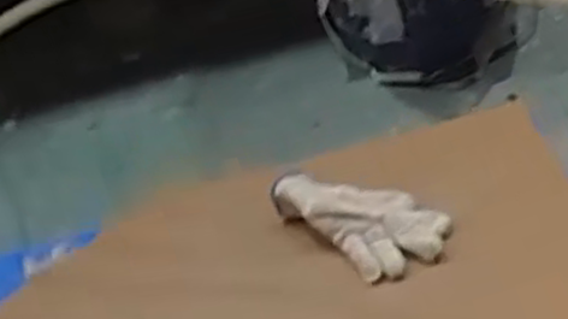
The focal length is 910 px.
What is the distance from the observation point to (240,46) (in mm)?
1557

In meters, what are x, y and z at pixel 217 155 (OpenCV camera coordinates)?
(-0.103, -0.005, 1.442)

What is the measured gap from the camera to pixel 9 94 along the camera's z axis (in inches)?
63.09

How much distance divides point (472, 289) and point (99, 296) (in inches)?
15.23

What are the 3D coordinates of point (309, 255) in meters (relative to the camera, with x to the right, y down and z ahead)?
(0.028, 0.102, 0.959)

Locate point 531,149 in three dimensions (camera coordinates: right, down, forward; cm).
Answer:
(28.6, -1.2, 103.6)

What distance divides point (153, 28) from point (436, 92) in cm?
45.5

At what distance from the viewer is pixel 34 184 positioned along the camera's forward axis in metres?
1.41

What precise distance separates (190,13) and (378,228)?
0.62m

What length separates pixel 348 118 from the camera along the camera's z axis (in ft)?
4.58

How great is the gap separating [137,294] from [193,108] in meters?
0.52

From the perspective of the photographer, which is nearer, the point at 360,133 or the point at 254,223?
the point at 254,223

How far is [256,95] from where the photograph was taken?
143.3 centimetres

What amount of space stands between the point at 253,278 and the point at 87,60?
72.7 centimetres

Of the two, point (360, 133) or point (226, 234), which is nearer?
point (226, 234)

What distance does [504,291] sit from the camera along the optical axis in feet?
2.98

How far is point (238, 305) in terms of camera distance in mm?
923

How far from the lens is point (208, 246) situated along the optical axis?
0.97 metres

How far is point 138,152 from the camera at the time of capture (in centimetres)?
141.5

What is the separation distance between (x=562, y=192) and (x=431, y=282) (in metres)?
0.19
